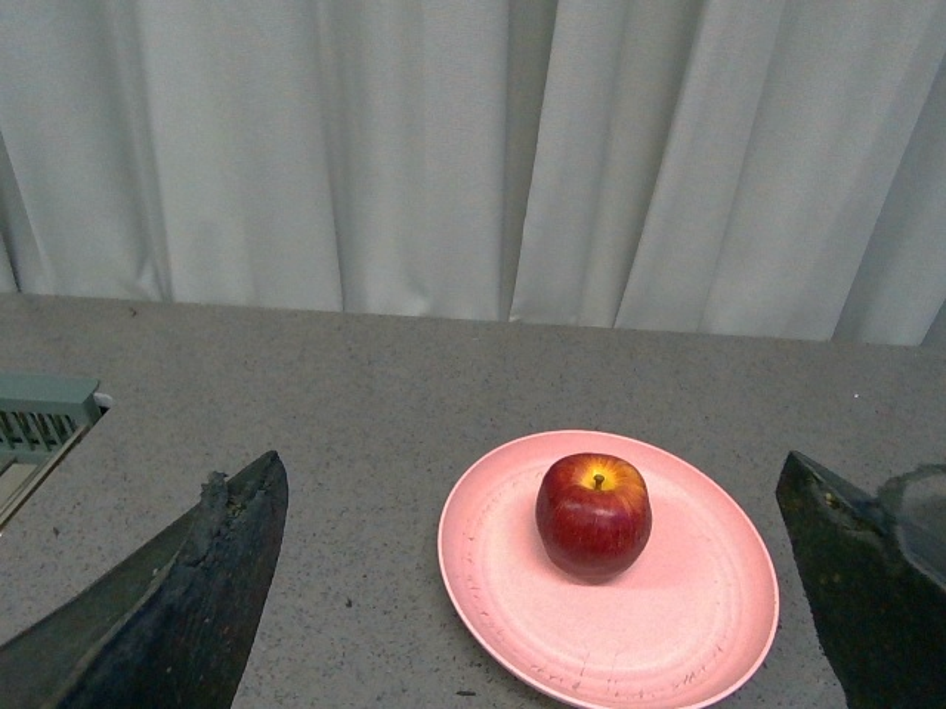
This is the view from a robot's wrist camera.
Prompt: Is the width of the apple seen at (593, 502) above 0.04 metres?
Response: yep

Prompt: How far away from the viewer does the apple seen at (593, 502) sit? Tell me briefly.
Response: Maybe 0.367 metres.

